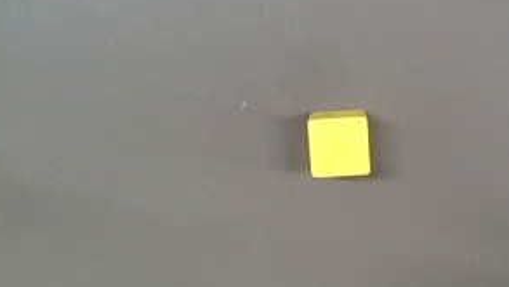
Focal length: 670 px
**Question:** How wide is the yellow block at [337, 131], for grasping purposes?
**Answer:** Somewhere near 4.9 cm.

